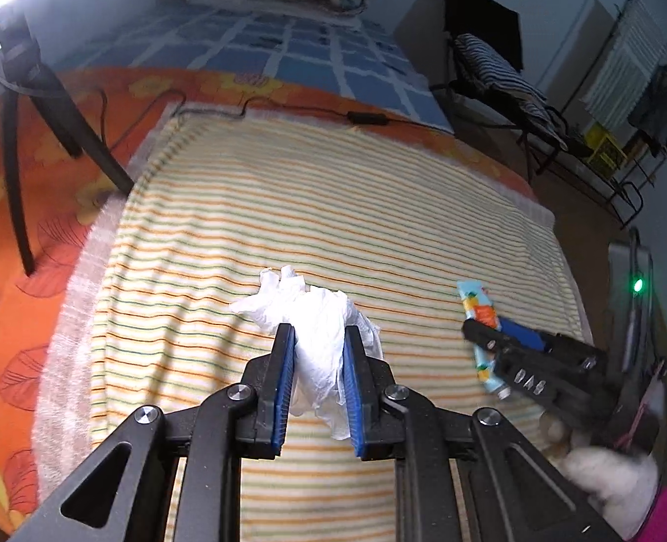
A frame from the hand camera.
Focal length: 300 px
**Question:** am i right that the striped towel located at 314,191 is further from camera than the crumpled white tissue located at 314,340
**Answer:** Yes

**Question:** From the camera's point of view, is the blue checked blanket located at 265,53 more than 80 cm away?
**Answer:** No

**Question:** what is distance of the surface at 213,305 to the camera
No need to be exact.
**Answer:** It's roughly 20 cm from the lens.

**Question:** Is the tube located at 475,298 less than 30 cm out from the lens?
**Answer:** Yes

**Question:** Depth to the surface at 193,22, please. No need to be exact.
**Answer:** That's 59 cm.

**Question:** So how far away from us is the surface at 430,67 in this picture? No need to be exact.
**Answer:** I'd say 140 cm.

